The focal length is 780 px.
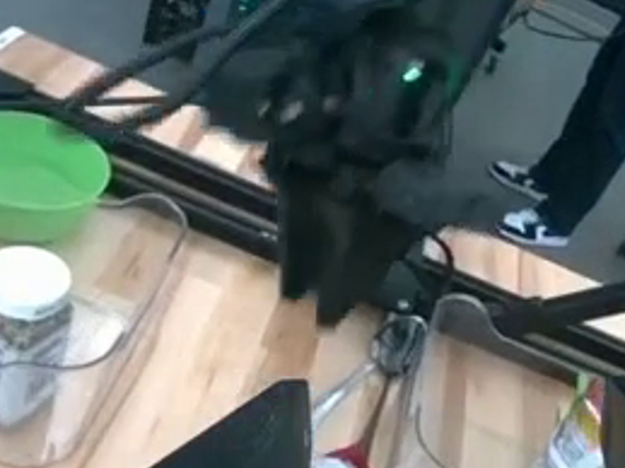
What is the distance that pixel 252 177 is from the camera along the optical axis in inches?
30.67

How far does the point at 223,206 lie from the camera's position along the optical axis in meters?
0.711

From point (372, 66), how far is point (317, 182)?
0.214 ft

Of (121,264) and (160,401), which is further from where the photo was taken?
(121,264)

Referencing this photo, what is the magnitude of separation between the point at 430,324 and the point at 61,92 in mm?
416

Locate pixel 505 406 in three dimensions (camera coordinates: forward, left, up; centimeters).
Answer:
(64.8, -16.5, -14.8)

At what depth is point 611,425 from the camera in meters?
0.099

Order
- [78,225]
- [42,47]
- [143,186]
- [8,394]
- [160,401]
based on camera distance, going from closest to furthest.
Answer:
[8,394] < [160,401] < [78,225] < [143,186] < [42,47]

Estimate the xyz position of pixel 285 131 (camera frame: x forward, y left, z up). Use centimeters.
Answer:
(35.9, 1.1, 4.6)

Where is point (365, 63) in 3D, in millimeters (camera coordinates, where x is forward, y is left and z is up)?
(362, -25, 77)

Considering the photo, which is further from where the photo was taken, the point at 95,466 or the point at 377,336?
the point at 377,336

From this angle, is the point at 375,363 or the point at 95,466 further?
the point at 375,363

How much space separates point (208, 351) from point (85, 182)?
0.173 meters

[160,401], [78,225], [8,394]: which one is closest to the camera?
[8,394]

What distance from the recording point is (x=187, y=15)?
2.604m

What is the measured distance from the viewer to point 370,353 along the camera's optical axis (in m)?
0.645

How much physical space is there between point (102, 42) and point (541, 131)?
168.1 centimetres

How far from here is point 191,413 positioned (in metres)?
0.542

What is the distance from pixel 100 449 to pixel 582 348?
1.476 feet

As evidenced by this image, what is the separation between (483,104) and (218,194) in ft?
8.433

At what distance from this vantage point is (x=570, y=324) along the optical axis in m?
0.670

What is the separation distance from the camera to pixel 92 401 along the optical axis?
0.521m

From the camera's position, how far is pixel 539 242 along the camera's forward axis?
251.6 cm
